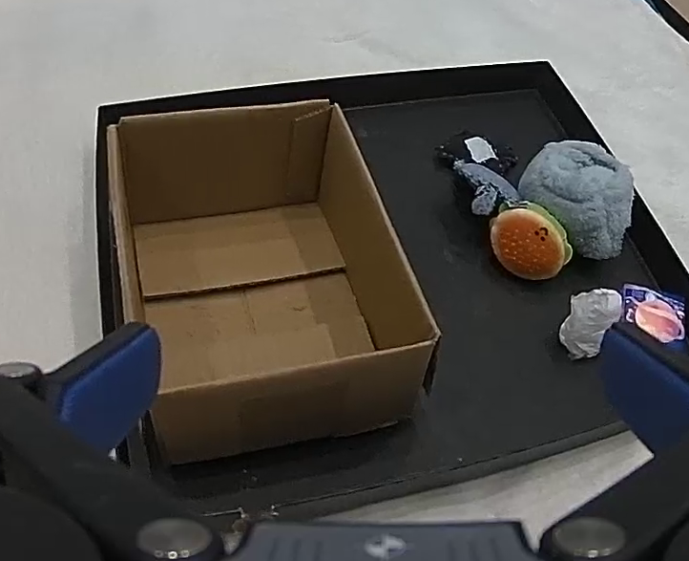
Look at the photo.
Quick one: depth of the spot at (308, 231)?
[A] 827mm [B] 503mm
B

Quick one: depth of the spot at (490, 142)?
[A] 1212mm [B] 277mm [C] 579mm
C

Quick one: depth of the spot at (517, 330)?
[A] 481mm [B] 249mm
A

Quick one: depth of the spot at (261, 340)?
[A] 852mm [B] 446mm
B

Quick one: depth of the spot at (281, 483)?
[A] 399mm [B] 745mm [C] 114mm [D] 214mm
A

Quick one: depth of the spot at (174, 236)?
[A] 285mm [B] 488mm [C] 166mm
B

